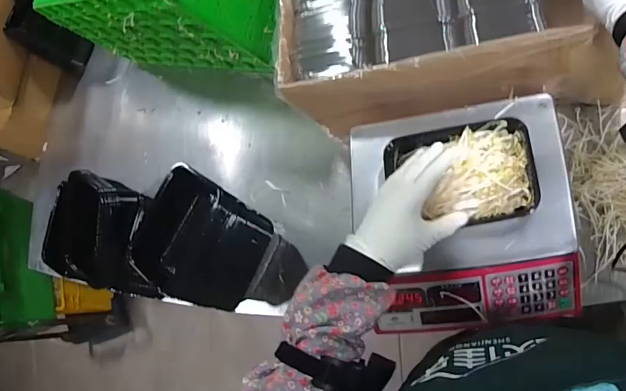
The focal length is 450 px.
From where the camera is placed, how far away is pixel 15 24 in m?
1.079

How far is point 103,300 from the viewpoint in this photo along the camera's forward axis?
1.831 metres

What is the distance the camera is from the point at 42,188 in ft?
3.970

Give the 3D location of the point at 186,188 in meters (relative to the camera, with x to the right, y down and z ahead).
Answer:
(-0.183, -0.004, 0.631)

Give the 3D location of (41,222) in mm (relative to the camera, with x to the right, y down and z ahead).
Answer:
(-802, 122, 1146)

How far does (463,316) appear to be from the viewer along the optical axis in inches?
23.27

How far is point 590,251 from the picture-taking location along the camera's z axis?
1.842ft

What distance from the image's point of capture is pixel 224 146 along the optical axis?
0.901m

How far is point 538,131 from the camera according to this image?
0.525m

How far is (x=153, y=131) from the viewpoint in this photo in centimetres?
101.9

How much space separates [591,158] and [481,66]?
9.44 inches

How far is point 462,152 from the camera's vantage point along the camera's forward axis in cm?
48.9

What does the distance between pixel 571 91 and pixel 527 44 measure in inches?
5.50

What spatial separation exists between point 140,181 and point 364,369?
28.18 inches

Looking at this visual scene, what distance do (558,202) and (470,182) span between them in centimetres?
13.0

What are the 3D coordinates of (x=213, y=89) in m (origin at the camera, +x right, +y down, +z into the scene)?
(-0.226, -0.230, 0.964)

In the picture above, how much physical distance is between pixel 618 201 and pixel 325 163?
1.618 ft
